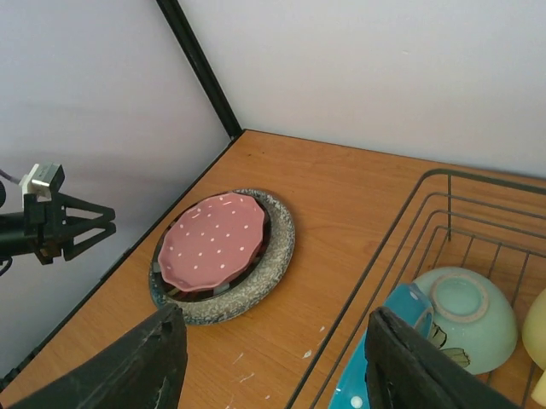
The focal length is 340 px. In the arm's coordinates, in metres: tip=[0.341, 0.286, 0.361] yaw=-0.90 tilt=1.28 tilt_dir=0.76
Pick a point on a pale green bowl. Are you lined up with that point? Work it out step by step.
Pale green bowl: at (474, 330)
Where the gripper would land, going straight down: below the picture
Offset right in the picture ≈ 0.118 m
Offset up in the picture ≈ 0.100 m
Picture right, in the arm's axes = (cos(yaw), sin(yaw)) = (cos(-0.90), sin(-0.90)) = (0.622, -0.783)
Picture up, in the arm's axes = (-sin(yaw), cos(yaw)) = (0.783, 0.622)
Move = offset right × picture right + offset up × picture up = 0.118 × (0.622, -0.783) + 0.100 × (0.783, 0.622) = (0.152, -0.030) m
Target = tip + move = (0.341, 0.286) + (0.152, -0.030) = (0.493, 0.256) m
Distance to move = √(0.152² + (-0.030)²) = 0.155 m
Lined up (within 0.02 m)? 0.155 ≥ 0.02, so no
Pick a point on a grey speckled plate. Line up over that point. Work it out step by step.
Grey speckled plate: at (232, 302)
Where the gripper would land, going straight down: below the picture
Offset right in the picture ≈ -0.176 m
Offset up in the picture ≈ 0.207 m
Picture right, in the arm's axes = (cos(yaw), sin(yaw)) = (cos(-0.90), sin(-0.90)) = (0.622, -0.783)
Picture up, in the arm's axes = (-sin(yaw), cos(yaw)) = (0.783, 0.622)
Move = offset right × picture right + offset up × picture up = -0.176 × (0.622, -0.783) + 0.207 × (0.783, 0.622) = (0.053, 0.267) m
Target = tip + move = (0.341, 0.286) + (0.053, 0.267) = (0.394, 0.553) m
Distance to move = √(0.053² + 0.267²) = 0.272 m
Lined up before the move (within 0.02 m)? 0.272 ≥ 0.02, so no
